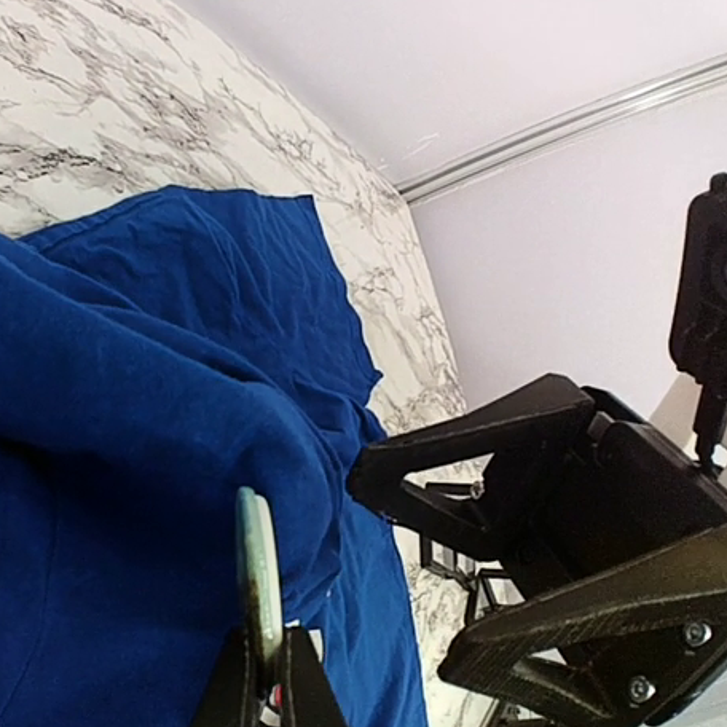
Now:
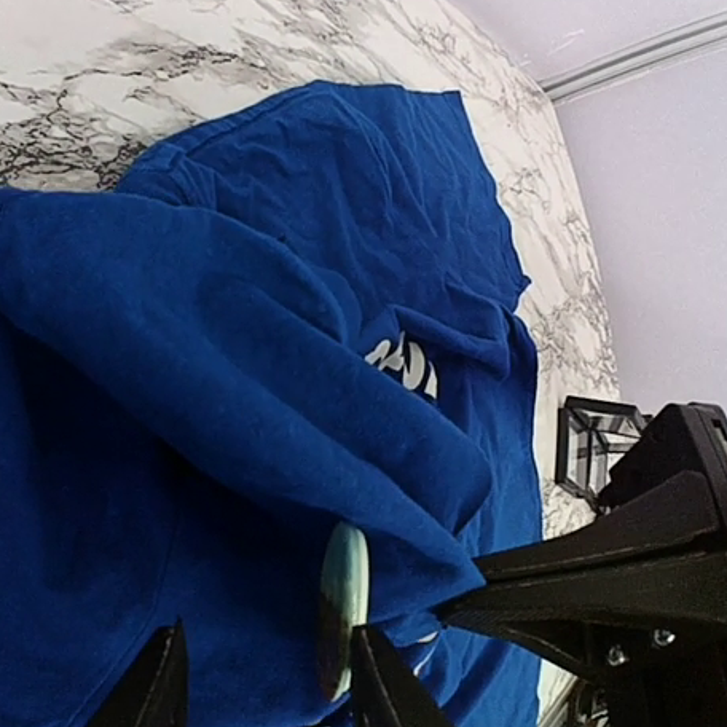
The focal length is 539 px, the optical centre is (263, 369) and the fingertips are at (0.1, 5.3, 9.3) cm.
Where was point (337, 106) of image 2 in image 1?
[188, 210]
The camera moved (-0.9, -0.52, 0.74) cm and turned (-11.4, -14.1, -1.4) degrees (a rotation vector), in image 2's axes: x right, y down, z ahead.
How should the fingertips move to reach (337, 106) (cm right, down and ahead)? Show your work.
Match in image 1: (188, 210)
Lens distortion: too large to triangulate
Depth by eye ≈ 25.7 cm
Right of the camera ≈ 3.8 cm
Down from the camera ≈ -13.8 cm
From the fingertips = (right, down, depth) - fingertips = (3.8, -13.8, 25.7) - (0.1, 5.3, 9.3) = (3.7, -19.1, 16.4) cm
Between the fingers? no
